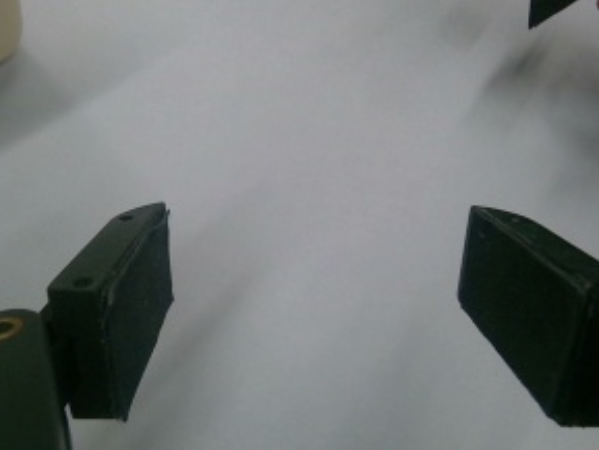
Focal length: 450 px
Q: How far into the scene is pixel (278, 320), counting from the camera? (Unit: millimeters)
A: Roughly 169 millimeters.
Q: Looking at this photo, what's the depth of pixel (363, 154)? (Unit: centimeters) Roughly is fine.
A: Depth: 23 centimeters.
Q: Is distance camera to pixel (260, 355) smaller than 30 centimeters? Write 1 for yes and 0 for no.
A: 1
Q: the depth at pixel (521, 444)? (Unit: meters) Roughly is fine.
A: Roughly 0.18 meters.
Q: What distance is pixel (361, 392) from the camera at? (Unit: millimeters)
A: Around 168 millimeters.
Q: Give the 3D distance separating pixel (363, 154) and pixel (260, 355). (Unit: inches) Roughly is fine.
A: About 5 inches apart.
